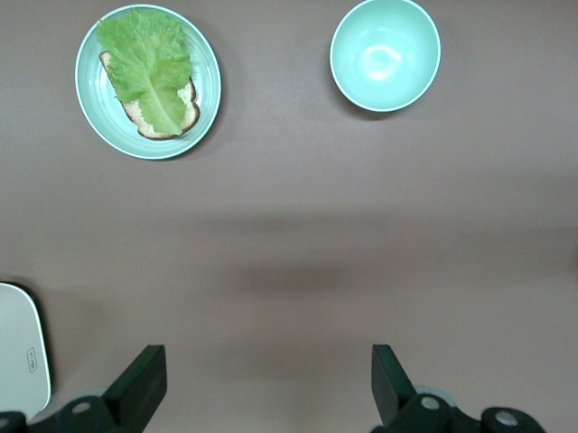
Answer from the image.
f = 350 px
Query: Give me the direct distance from the spot at pixel (168, 212) to the spot at pixel (280, 214). (Unit: cm) A rough figure will do. Answer in JSON.
Result: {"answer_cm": 17}
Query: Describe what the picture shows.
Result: A plate holding a slice of bread topped with lettuce and an empty bowl sit on a greyish surface, with dark gripper fingers at the bottom and part of a pale, rounded object at the left edge.
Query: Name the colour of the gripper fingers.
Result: Black
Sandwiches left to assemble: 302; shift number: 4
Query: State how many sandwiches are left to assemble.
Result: There are 302 sandwiches left to assemble.
Query: distance from the pale green bowl located at (386, 53) to the green plate located at (210, 98)? (Unit: cm) A rough figure will do. Answer in JSON.
Result: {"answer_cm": 25}
Query: Estimate how far the spot at pixel (73, 188) lies from the spot at pixel (189, 73) in the physical scene. (Unit: cm) A rough figure will do. Answer in JSON.
Result: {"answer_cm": 25}
